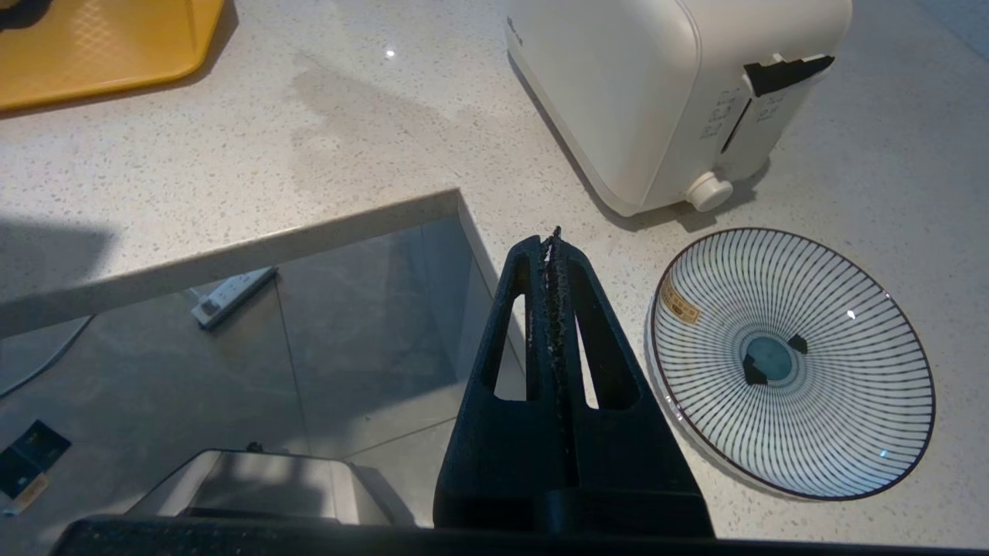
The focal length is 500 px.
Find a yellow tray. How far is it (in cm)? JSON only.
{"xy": [101, 47], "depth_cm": 44.0}
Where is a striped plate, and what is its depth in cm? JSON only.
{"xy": [788, 360], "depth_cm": 36.8}
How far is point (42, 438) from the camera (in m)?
1.035
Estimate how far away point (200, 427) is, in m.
1.072
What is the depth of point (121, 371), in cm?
111.5
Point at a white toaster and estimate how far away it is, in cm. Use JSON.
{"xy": [671, 79], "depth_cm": 27.4}
